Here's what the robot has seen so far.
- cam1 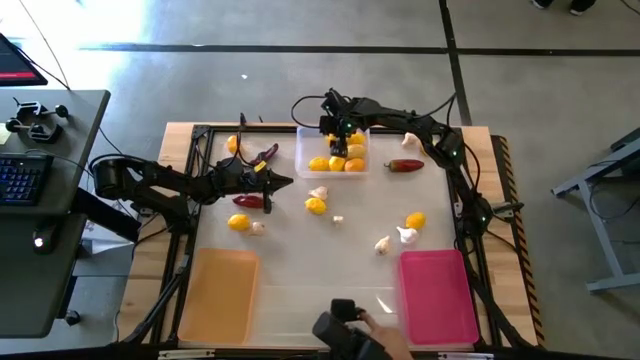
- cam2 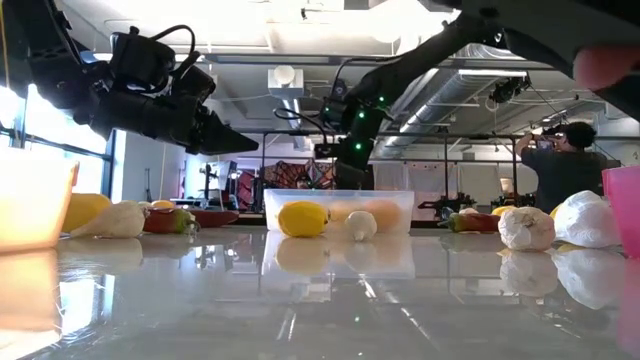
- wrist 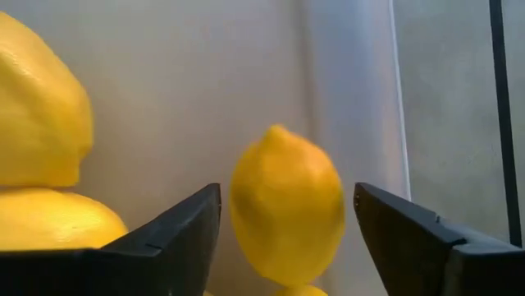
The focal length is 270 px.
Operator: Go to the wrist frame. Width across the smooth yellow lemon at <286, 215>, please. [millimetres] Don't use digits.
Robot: Fifty-one millimetres.
